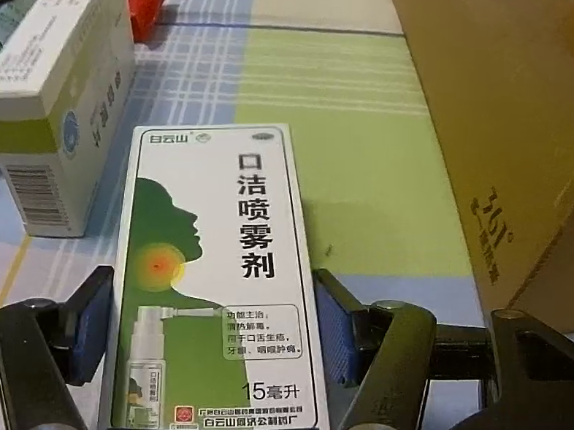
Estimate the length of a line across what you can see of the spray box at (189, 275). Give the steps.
Real span ≈ 4.9 cm
Opposite edges: (117, 272), (311, 282)
Span in pixels = √((311 − 117)² + (282 − 272)²) = 194 px
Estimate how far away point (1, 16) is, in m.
0.269
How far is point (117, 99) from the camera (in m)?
0.255
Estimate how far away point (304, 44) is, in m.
0.308
